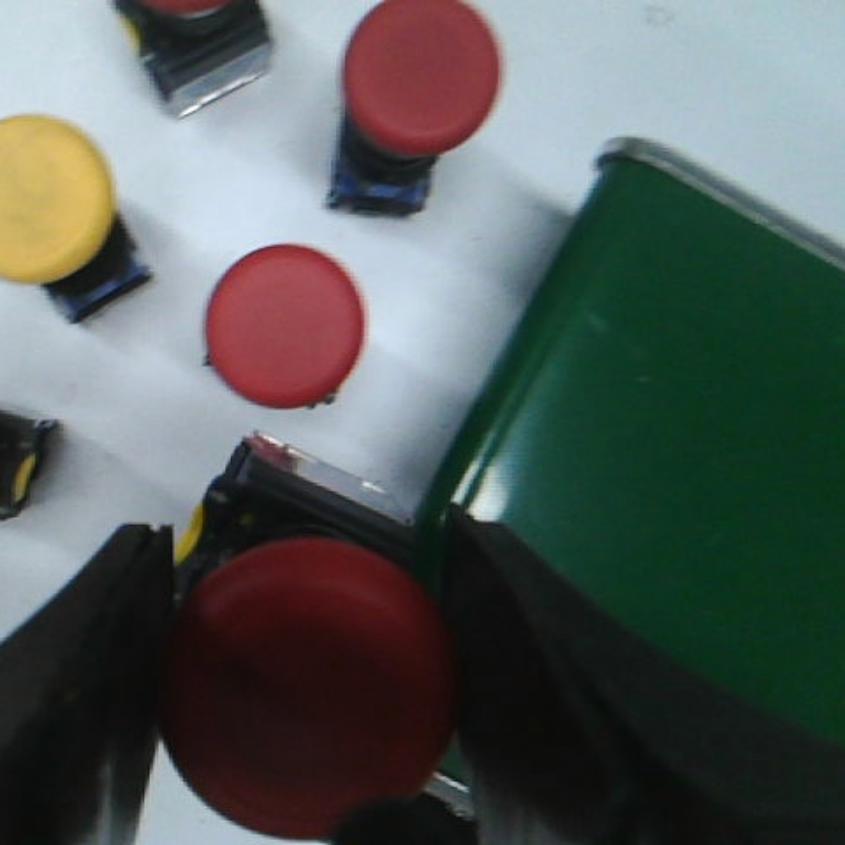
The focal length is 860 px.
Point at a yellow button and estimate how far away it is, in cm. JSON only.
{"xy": [30, 189], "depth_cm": 19.9}
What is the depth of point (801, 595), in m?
0.21
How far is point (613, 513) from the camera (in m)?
0.21
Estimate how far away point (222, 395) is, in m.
0.28
